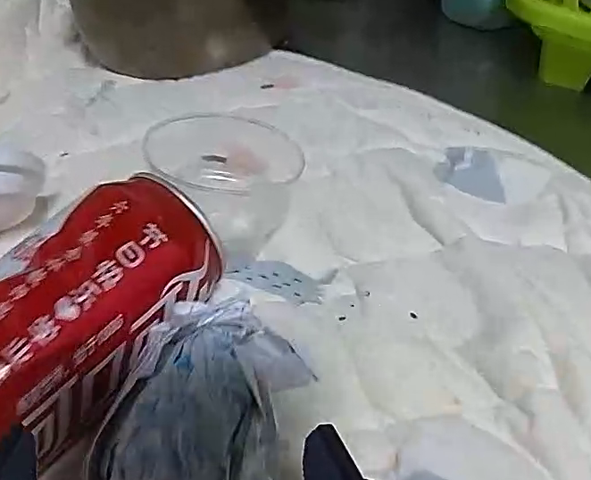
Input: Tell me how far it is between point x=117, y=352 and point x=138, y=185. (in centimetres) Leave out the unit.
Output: 6.0
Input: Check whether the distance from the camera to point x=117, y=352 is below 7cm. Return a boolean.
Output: False
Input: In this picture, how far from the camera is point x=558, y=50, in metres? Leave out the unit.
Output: 0.348
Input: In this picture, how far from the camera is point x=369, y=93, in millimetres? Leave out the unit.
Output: 343
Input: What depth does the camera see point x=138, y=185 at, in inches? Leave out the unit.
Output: 7.3
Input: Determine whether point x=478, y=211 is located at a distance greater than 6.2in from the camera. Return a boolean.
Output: True
